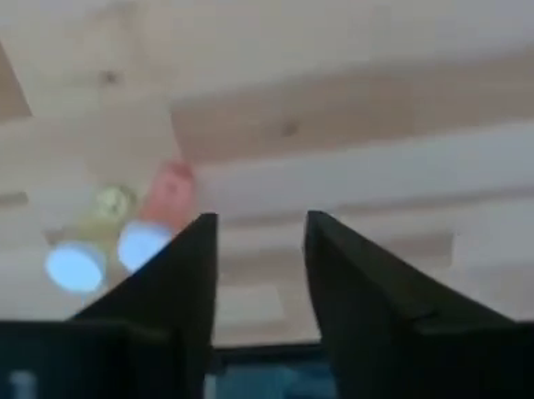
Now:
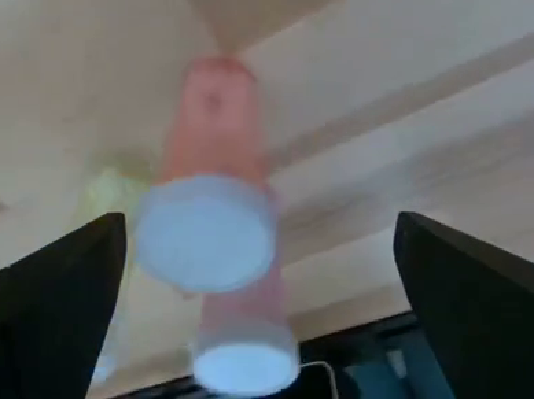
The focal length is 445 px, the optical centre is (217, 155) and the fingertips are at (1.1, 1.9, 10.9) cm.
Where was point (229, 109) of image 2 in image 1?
[179, 195]
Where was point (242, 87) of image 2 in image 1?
[188, 187]
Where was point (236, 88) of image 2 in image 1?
[185, 187]
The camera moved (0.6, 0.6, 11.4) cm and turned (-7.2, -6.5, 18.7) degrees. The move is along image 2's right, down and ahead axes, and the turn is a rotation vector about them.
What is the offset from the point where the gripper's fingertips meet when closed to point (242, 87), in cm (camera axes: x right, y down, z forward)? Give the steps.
In image 1: (188, 187)
Lens distortion: small
With the camera's turn undone = (188, 187) rotated by (7.2, 6.5, -18.7) degrees = (240, 131)
Parallax in y = 131 - 87 = 44 px
Pixels from centre = 131 - 155 = -24 px
Depth = (focal length · move down - pixels from centre · move ahead) / parallax = (445 · 0.6 - (-24) · 11.4) / 44 = (267 - (-273.6)) / 44 = 540.6 / 44 = 12.3 cm
Right of the camera = (x - centre x) · depth / focal length = (242 - 217) · 12.3 / 445 = 0.7 cm
Down from the camera = (y - centre y) · depth / focal length = (87 - 155) · 12.3 / 445 = -1.9 cm
From the fingertips = (right, down, depth) - fingertips = (0.7, -1.9, 12.3) - (1.1, 1.9, 10.9) = (-0.4, -3.8, 1.4) cm
Between the fingers? no
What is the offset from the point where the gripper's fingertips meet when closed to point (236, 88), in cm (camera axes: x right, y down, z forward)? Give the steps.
In image 1: (185, 187)
Lens distortion: small
With the camera's turn undone = (185, 187) rotated by (7.2, 6.5, -18.7) degrees = (238, 132)
Parallax in y = 132 - 88 = 44 px
Pixels from centre = 132 - 155 = -23 px
Depth = (focal length · move down - pixels from centre · move ahead) / parallax = (445 · 0.6 - (-23) · 11.4) / 44 = (267 - (-262.2)) / 44 = 529.2 / 44 = 12.0 cm
Right of the camera = (x - centre x) · depth / focal length = (236 - 217) · 12.0 / 445 = 0.5 cm
Down from the camera = (y - centre y) · depth / focal length = (88 - 155) · 12.0 / 445 = -1.8 cm
From the fingertips = (right, down, depth) - fingertips = (0.5, -1.8, 12.0) - (1.1, 1.9, 10.9) = (-0.6, -3.7, 1.1) cm
Between the fingers? no
